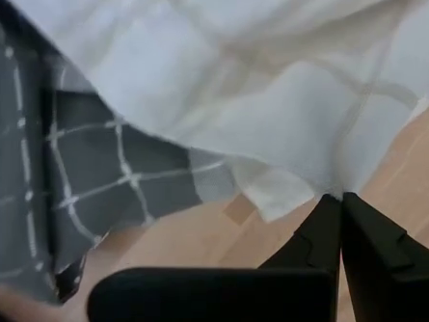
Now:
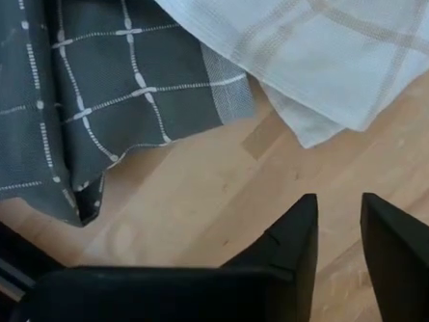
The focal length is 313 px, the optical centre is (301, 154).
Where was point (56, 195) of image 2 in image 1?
[37, 280]
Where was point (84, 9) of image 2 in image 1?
[74, 102]
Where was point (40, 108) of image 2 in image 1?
[28, 199]
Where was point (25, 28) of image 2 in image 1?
[21, 125]
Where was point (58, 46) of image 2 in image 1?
[50, 139]
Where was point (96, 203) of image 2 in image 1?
[76, 280]
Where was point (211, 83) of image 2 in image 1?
[193, 169]
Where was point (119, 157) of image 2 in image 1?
[102, 237]
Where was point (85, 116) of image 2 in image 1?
[71, 203]
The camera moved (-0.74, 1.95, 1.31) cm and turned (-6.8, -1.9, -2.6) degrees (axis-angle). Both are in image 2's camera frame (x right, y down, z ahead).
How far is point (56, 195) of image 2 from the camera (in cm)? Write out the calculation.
Same point in image 1: (37, 280)
Lens distortion: too large to triangulate
Estimated depth ≈ 15.7 cm
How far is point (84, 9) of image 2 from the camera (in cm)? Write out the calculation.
Same point in image 1: (74, 102)
Lens distortion: small
Without the rotation = (74, 102) rotated by (6.8, 1.9, 2.6) degrees = (87, 54)
Parallax in y = 54 − 9 = 45 px
Pixels from centre = 54 − 154 = -100 px
Depth = (focal length × move down − pixels from centre × move ahead) ÷ parallax = (313 × 1.95 − (-100) × 1.31) ÷ 45 = (610.35 − (-131)) ÷ 45 = 741.35 ÷ 45 = 16.5 cm
